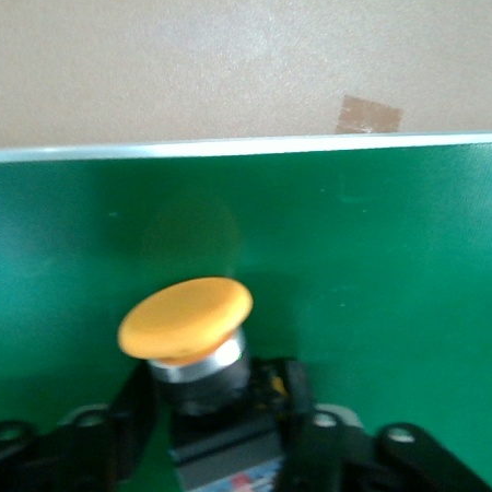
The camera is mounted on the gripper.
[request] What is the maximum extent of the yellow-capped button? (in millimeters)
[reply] 40
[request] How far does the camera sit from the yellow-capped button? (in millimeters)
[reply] 121
